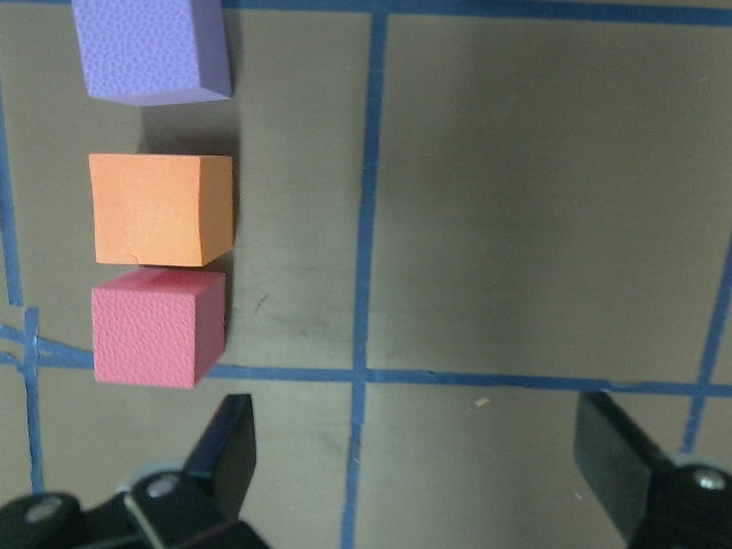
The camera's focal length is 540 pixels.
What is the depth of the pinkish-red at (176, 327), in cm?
33.3
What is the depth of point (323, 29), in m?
0.32
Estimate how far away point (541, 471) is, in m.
0.40
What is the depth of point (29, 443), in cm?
39.7
